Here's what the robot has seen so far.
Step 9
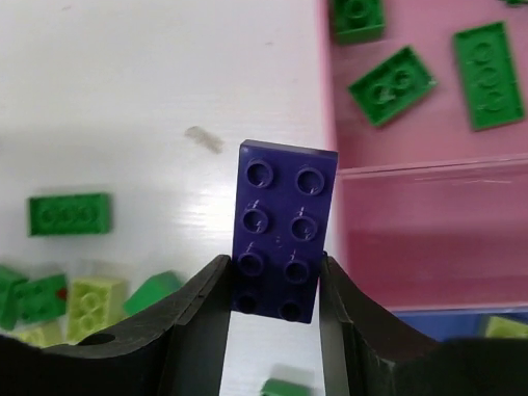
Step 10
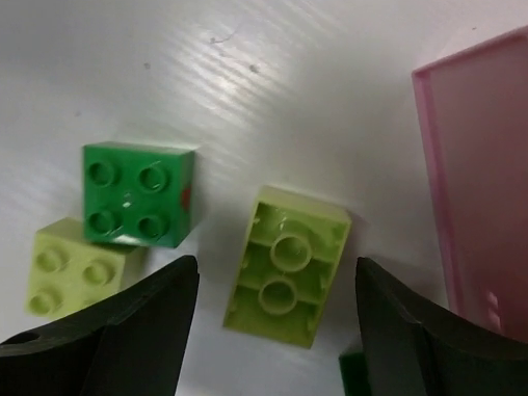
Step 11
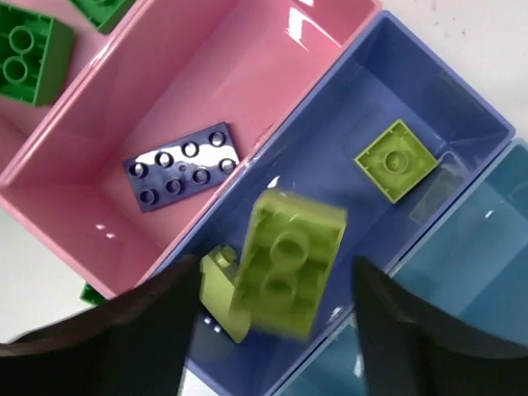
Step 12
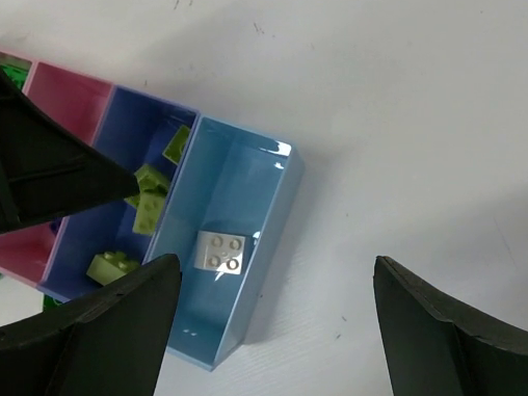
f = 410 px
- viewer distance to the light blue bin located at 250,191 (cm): 35
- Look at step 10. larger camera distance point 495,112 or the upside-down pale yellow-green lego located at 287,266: upside-down pale yellow-green lego located at 287,266
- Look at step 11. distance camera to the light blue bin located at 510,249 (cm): 22
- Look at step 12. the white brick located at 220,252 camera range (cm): 34
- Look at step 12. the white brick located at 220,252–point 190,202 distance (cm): 5
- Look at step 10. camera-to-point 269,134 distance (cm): 15
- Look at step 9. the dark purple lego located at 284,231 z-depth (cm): 14
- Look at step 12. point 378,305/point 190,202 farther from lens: point 190,202
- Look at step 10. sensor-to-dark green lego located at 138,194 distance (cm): 13
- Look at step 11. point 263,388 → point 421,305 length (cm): 11
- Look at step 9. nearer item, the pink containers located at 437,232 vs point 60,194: pink containers located at 437,232
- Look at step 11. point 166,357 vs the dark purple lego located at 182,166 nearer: point 166,357
